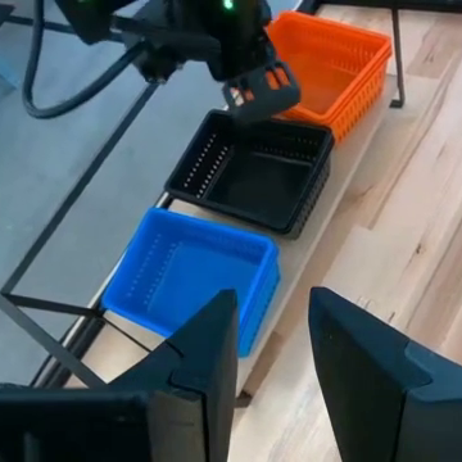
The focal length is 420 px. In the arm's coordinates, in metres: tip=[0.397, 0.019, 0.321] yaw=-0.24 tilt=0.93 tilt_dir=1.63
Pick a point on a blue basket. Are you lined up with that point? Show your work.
Blue basket: pixel (193, 271)
Going straight down, the gripper lands at: (379, 424)
Offset right in the image ~ -0.169 m
Offset up in the image ~ 0.157 m
Image right, in the arm's axes = (cos(yaw), sin(yaw)) = (cos(-0.24), sin(-0.24)) = (0.971, -0.238)
Image up, in the arm's axes = (-sin(yaw), cos(yaw)) = (0.238, 0.971)
Move = offset right * image right + offset up * image up = -0.169 * (0.971, -0.238) + 0.157 * (0.238, 0.971) = (-0.127, 0.193) m
Target = tip + move = (0.397, 0.019) + (-0.127, 0.193) = (0.270, 0.212) m
Distance to move = sqrt((-0.127)**2 + 0.193**2) = 0.231 m
Lined up (within 0.02 m)? 0.231 >= 0.02, so no
